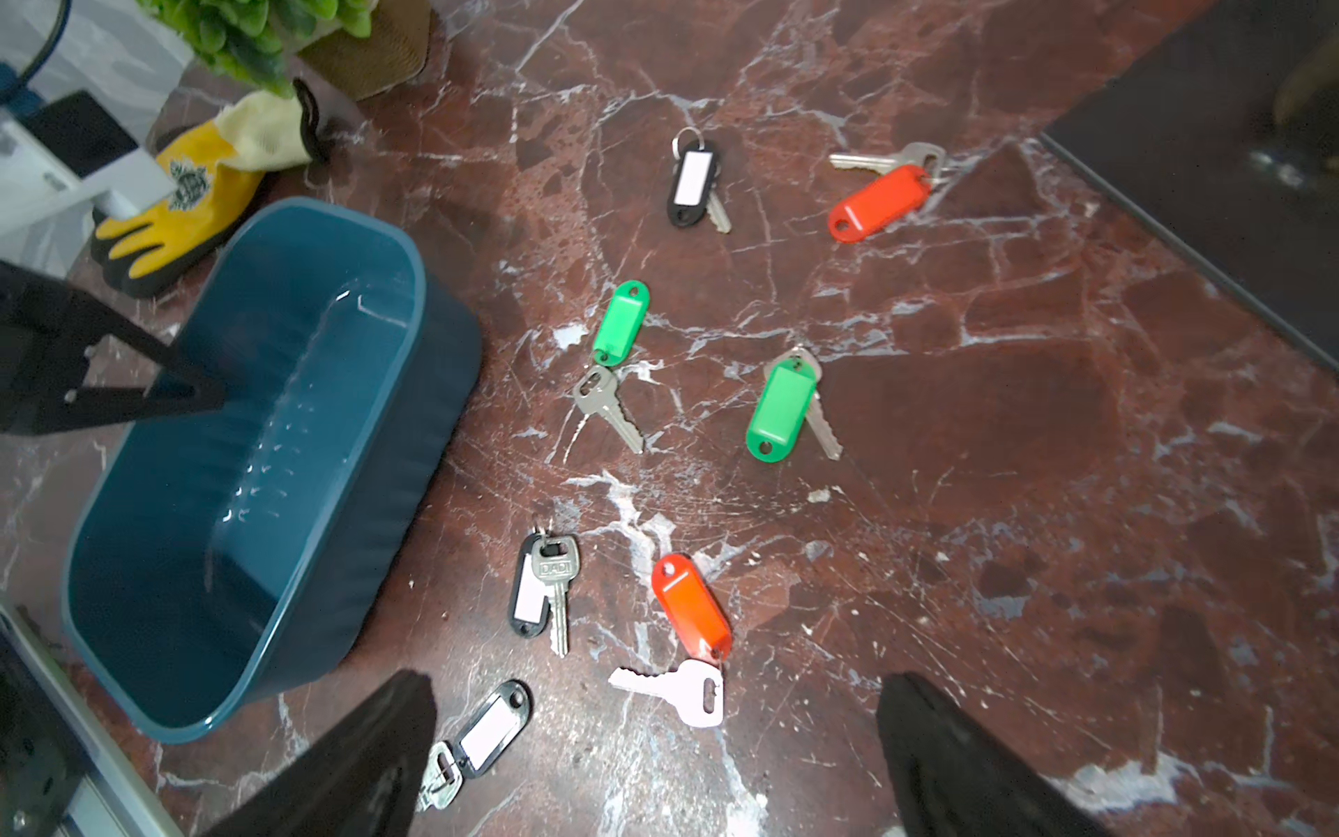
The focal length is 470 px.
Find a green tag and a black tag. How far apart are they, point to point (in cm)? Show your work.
Green tag: pixel (621, 326), depth ≈ 25.9 cm
Black tag: pixel (699, 164), depth ≈ 26.4 cm
Difference across the image ≈ 9.7 cm
Depth difference = 26.4 - 25.9 = 0.5 cm
Straight-line distance = √(difference across the image² + depth difference²) = √(9.7² + 0.5²) = 9.7 cm
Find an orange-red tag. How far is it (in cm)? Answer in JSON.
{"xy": [694, 614], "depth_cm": 21.4}
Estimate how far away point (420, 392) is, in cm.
23.4
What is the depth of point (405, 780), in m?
0.09
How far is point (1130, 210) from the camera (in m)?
0.20
